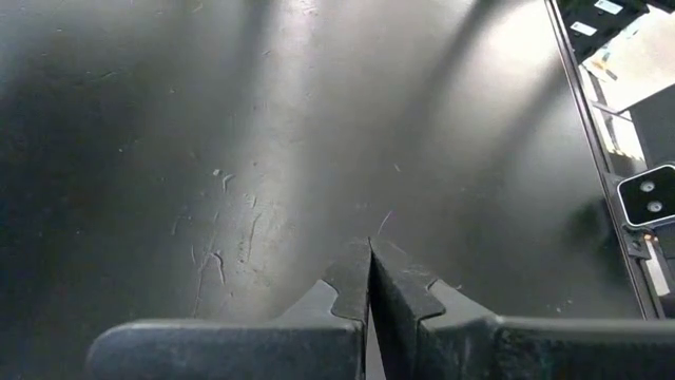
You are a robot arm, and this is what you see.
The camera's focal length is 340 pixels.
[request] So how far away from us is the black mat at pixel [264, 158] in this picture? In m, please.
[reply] 0.219 m.
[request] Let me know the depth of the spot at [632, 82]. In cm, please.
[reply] 221.8 cm.
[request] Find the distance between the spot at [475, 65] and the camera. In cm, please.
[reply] 33.2 cm.
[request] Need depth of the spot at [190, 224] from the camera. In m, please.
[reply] 0.189 m.
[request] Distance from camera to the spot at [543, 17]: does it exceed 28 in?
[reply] No.
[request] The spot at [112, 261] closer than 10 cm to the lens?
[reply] No.
